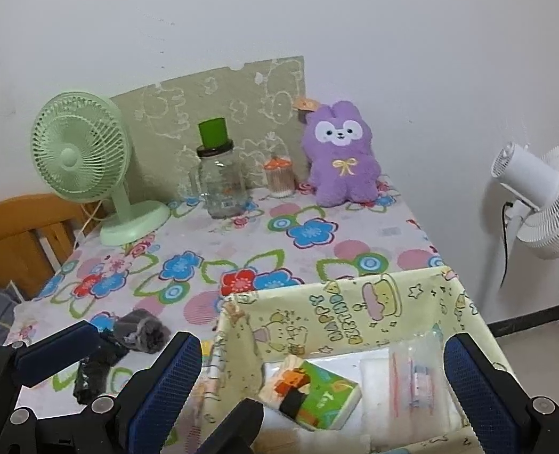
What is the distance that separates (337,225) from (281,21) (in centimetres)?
43.1

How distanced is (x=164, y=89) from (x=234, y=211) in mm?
321

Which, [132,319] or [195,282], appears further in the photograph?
[195,282]

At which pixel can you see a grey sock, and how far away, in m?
(141, 330), 0.336 m

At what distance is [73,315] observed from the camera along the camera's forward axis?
43.3 cm

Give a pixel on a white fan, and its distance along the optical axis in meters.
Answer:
(554,196), 0.504 meters

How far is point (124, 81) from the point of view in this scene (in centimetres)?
63.3

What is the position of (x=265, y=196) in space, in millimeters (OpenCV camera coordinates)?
(-31, -64, 689)

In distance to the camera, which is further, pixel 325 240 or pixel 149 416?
pixel 325 240

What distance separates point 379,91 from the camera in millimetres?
636

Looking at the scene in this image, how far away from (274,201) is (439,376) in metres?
0.50

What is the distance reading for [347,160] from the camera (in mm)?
579

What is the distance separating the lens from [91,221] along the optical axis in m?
0.76

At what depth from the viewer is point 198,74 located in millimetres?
633

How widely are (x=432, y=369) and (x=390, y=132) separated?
0.58 m

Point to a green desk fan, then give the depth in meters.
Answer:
[85, 164], 0.493 meters

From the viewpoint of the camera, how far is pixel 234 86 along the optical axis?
0.65 meters

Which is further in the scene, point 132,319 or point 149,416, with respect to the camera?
point 132,319

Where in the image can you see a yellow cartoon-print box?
(351, 308)

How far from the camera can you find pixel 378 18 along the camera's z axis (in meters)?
0.56

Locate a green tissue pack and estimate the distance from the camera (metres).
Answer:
(312, 394), 0.237 metres

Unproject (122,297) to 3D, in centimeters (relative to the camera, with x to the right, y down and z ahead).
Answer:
(-24.4, 10.3, 45.8)

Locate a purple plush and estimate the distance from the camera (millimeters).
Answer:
[343,159], 580 millimeters
